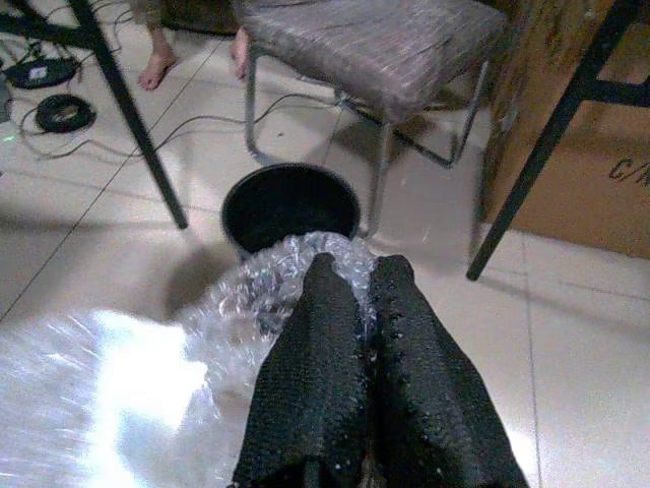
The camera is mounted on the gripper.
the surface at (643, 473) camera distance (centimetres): 73.8
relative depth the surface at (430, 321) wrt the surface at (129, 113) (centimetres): -67.7
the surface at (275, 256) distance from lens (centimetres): 12.0
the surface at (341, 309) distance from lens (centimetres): 7.0
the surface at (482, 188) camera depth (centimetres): 110.3
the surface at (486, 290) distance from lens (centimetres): 93.7
